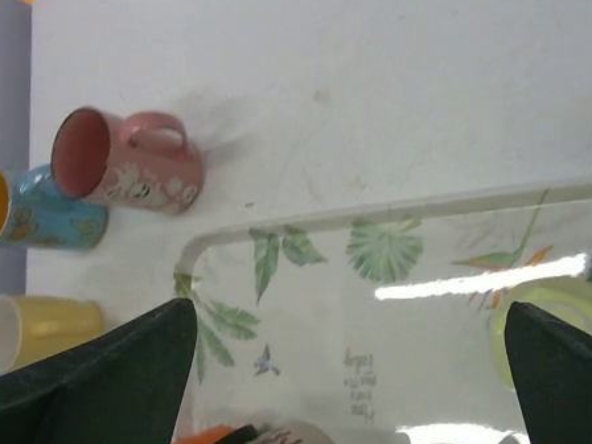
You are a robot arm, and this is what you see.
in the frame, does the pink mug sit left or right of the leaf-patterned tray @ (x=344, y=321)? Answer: left
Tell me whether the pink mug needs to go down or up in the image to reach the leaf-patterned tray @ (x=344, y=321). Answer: down
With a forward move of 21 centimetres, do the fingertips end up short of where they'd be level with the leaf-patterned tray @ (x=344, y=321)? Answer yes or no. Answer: No
